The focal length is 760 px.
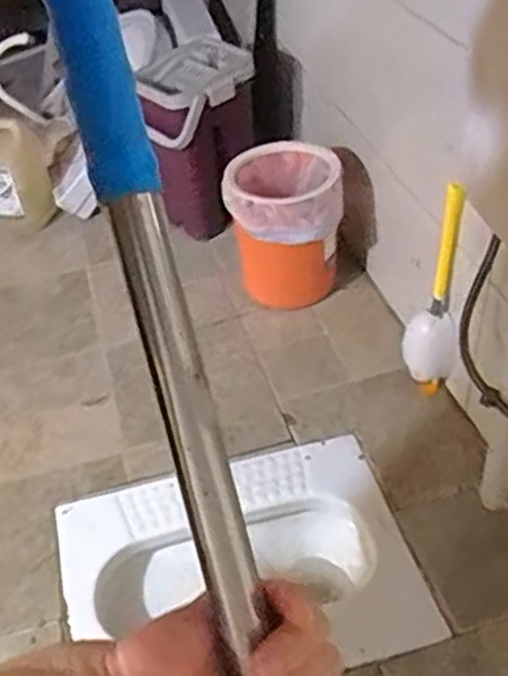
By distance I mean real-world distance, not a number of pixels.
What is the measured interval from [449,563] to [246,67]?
1.04 m

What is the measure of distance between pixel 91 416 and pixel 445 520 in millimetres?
666

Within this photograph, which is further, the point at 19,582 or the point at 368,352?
the point at 368,352

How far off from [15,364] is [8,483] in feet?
1.02

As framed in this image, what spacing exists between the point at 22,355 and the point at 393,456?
777 mm

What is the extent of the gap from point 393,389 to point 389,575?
0.38m

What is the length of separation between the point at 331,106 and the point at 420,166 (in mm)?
430

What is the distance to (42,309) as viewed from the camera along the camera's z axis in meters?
1.68

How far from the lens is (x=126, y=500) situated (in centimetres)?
126.5

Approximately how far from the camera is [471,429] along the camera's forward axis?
1312 millimetres

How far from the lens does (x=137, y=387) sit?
1.50 meters

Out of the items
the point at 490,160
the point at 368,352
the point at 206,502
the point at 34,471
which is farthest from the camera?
the point at 368,352

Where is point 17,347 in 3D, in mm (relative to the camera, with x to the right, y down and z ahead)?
(-495, 20, 1587)

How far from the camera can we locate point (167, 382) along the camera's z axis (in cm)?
33.4

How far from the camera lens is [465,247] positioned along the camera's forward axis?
117.2 centimetres

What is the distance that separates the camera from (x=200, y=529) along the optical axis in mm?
337

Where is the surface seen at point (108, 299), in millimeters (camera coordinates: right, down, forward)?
(-349, -91, 1824)

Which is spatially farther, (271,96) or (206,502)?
(271,96)

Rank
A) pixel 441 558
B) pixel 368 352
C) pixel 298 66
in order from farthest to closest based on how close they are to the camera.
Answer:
pixel 298 66
pixel 368 352
pixel 441 558

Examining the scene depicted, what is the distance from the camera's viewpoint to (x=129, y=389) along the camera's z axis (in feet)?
4.90

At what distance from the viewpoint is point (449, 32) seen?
3.382ft

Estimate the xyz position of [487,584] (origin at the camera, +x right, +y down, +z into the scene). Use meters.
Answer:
(0.338, 0.358, 1.112)
